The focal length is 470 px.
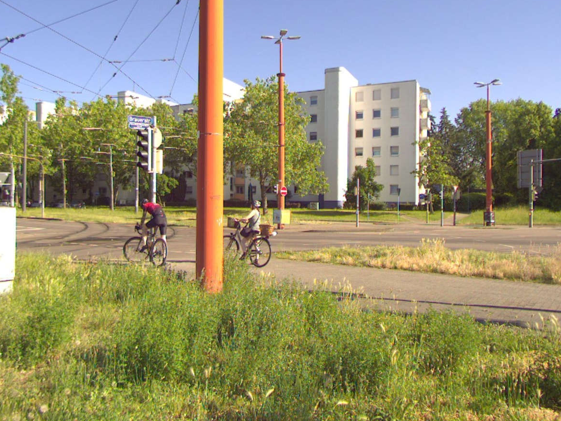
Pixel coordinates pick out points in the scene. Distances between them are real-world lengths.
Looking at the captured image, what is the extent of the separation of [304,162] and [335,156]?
16867mm

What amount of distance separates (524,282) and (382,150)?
64.9 metres

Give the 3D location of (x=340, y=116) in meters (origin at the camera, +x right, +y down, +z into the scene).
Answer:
(8.88, -13.56, 71.65)

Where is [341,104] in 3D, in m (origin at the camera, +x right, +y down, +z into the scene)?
(8.93, -15.32, 71.76)

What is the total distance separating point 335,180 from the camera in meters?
71.5

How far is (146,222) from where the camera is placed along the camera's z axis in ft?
38.5

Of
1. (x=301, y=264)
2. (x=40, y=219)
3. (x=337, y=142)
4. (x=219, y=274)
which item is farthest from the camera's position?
(x=337, y=142)

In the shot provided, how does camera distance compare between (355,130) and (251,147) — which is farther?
(355,130)

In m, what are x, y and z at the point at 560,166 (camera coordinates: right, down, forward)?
(33.52, -5.11, 60.51)

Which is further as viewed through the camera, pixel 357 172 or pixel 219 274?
pixel 357 172

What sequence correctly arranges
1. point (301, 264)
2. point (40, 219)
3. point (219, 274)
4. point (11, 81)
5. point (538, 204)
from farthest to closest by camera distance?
point (538, 204), point (11, 81), point (40, 219), point (301, 264), point (219, 274)

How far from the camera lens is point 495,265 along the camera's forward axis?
11003 mm

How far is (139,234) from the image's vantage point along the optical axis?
11.9 m

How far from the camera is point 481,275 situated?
1053cm

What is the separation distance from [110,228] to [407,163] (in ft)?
176

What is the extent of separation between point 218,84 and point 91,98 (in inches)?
2313

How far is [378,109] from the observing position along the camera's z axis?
240 ft

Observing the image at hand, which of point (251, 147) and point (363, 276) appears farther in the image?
point (251, 147)

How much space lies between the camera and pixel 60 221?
32647 millimetres

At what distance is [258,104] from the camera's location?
179 feet

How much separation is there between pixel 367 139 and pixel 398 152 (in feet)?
16.6

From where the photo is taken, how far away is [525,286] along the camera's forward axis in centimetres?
915

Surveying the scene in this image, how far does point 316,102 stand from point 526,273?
6848 cm
